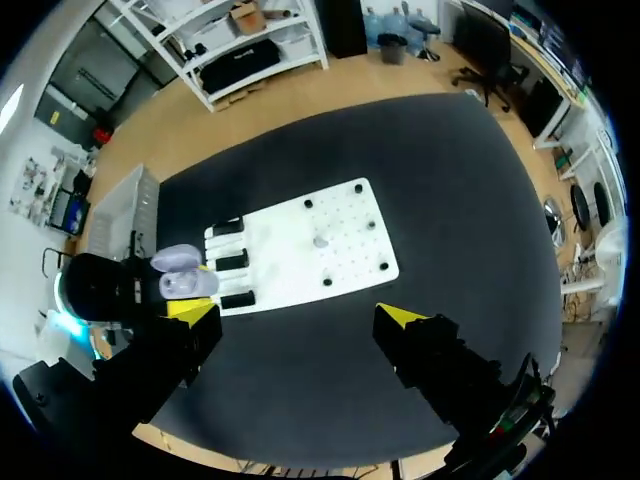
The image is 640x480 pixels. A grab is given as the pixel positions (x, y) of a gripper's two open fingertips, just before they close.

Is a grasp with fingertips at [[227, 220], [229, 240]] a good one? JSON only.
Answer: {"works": true}

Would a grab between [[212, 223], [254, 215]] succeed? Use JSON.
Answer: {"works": false, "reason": "slips"}

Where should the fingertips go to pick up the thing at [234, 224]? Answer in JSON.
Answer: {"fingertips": [[230, 218], [233, 240]]}

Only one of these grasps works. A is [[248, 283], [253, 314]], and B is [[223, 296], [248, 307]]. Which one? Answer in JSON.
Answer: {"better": "A", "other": "finger_hits_object"}

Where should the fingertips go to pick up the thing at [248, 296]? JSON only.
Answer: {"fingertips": [[242, 287], [247, 313]]}

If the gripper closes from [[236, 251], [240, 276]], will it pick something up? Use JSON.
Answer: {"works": true}

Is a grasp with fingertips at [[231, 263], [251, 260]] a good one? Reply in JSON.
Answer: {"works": false, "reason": "too_narrow"}

